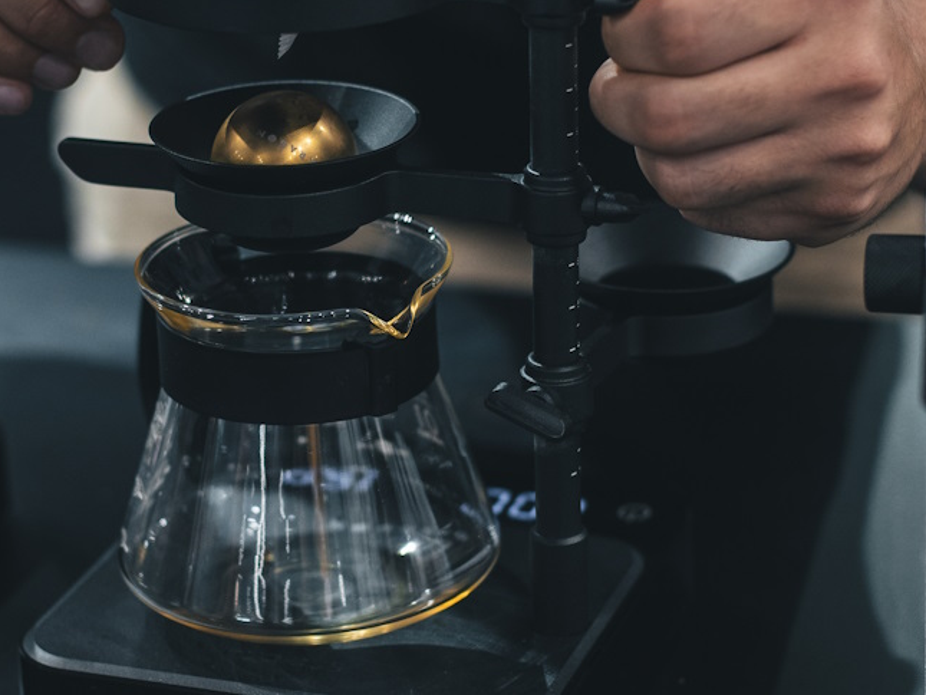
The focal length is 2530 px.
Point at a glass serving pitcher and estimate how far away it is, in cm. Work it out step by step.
Location: (302, 442)
Endpoints: (290, 256), (316, 641)
Span in pixels = √((316 - 290)² + (641 - 256)²) = 386 px
True span ≈ 10.3 cm
Distance from the camera = focal length · true span / span in pixels = 2530 · 10.3 / 386 = 67.5 cm
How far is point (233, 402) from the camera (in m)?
0.66
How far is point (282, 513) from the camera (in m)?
0.67
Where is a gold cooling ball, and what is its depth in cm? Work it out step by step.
Location: (283, 131)
Endpoints: (217, 134), (349, 128)
Span in pixels = √((349 - 217)² + (134 - 128)²) = 132 px
True span ≈ 3.4 cm
Distance from the camera = focal length · true span / span in pixels = 2530 · 3.4 / 132 = 65.2 cm
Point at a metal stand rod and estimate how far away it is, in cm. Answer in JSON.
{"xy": [557, 171], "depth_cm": 63.3}
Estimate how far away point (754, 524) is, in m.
0.79
